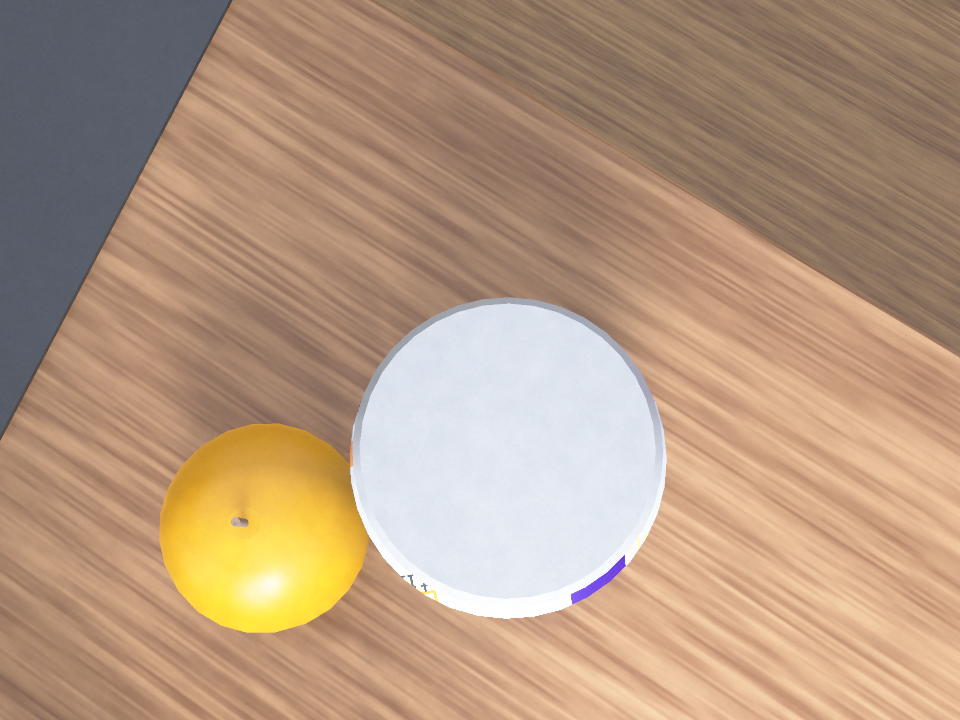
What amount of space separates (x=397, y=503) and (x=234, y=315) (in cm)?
14.6

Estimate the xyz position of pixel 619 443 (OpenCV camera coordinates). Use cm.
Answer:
(3.2, 1.9, 26.2)

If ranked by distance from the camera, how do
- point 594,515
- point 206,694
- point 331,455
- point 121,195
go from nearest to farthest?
1. point 594,515
2. point 331,455
3. point 206,694
4. point 121,195

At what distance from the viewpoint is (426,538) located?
259mm

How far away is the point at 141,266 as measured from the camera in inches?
15.26

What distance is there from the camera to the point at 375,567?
367mm

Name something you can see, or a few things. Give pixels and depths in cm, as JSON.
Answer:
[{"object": "jar", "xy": [508, 458], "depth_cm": 26.2}]

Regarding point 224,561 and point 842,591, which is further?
point 842,591

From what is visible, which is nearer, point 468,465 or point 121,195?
point 468,465

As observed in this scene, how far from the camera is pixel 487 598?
0.257 metres

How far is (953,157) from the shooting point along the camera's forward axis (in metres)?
1.138

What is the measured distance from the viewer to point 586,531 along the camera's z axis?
0.259 m

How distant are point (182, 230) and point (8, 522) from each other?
11.2 centimetres

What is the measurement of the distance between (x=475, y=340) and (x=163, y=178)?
0.176m

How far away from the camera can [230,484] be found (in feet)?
1.042

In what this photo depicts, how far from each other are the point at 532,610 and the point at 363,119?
19.6 cm

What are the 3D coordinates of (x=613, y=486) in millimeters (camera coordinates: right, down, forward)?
(31, 29, 260)

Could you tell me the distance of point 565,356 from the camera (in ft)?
0.873
